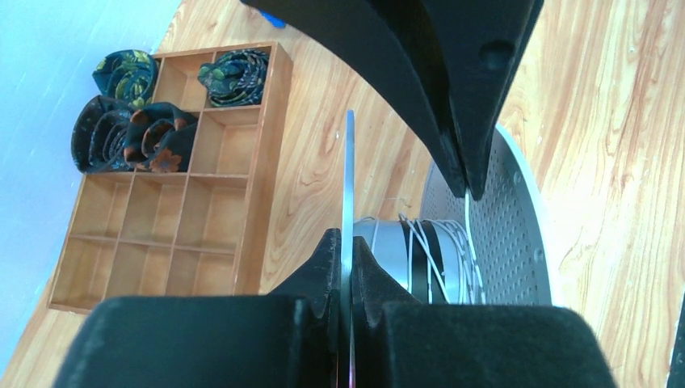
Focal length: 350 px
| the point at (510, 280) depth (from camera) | 5.1 in. |
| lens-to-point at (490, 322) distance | 1.3 in. |
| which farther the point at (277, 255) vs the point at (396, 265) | The point at (277, 255). |
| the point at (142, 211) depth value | 17.5 in. |
